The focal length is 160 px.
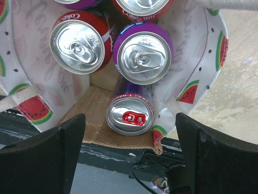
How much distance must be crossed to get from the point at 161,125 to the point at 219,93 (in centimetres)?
19.2

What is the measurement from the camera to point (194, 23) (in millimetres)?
164

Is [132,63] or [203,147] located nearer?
[203,147]

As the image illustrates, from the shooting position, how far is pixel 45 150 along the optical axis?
0.263 ft

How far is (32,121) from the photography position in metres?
0.166

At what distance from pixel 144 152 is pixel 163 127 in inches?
9.45

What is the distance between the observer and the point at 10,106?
15.4cm

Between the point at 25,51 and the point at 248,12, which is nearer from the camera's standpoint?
the point at 25,51

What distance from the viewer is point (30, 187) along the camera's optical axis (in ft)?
0.234

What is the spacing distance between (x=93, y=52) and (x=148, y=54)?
54 millimetres

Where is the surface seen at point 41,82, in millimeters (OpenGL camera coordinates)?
(-106, 19, -185)

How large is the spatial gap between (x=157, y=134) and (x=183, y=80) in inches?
2.51

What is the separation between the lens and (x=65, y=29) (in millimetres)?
147

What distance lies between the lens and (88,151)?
0.392 metres

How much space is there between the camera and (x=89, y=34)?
14.9 centimetres

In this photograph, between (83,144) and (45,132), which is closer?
(45,132)

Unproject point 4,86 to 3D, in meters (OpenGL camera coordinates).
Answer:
(-0.123, 0.012, -0.151)

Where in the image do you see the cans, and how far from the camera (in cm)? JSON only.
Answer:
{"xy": [78, 40], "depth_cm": 15.1}
